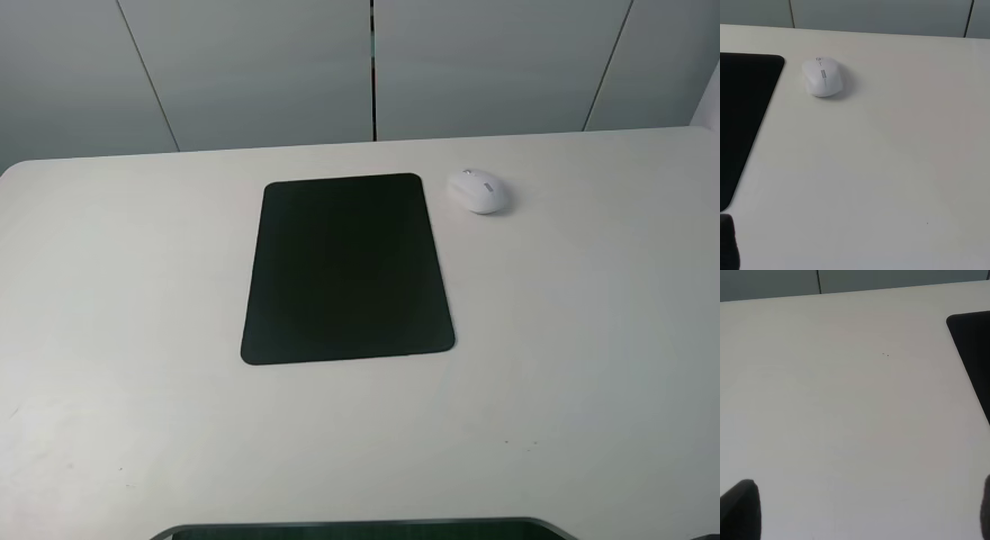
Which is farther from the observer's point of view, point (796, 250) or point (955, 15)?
point (955, 15)

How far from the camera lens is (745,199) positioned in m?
0.420

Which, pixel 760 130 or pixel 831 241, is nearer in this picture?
pixel 831 241

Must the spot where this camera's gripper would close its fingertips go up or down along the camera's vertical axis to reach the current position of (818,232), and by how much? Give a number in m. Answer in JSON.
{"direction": "down", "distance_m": 0.081}

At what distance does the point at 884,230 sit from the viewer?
0.393 metres

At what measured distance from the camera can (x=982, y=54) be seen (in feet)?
1.999

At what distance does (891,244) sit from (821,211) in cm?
9.0

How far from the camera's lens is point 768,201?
0.419 metres

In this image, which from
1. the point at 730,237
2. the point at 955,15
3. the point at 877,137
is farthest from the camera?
the point at 955,15

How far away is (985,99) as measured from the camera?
534 millimetres

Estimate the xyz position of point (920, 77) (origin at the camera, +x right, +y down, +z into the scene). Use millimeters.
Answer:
(109, -95, 567)

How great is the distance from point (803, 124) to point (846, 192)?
5.19 inches

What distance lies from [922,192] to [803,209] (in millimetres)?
148

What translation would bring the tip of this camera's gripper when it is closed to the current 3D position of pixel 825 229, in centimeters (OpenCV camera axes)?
(-3.7, 7.9, 27.5)

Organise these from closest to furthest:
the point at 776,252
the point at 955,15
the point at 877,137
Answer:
the point at 776,252 → the point at 877,137 → the point at 955,15

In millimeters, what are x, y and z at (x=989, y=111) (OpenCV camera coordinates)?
(202, -35, 516)

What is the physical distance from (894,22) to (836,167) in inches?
15.77

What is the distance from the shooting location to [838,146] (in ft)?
1.553

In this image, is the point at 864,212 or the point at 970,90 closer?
the point at 864,212

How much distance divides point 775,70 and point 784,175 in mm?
218

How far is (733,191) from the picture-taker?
42.7cm

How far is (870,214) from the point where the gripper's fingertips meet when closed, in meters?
0.294

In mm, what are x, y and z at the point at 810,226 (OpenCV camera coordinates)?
(-52, 106, 397)

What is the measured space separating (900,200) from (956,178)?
0.268 feet

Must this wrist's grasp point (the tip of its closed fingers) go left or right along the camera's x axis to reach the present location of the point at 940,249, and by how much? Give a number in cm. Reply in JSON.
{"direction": "right", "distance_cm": 9.0}

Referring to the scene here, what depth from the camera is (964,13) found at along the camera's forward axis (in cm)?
68.7

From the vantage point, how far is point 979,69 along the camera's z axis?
0.581 m
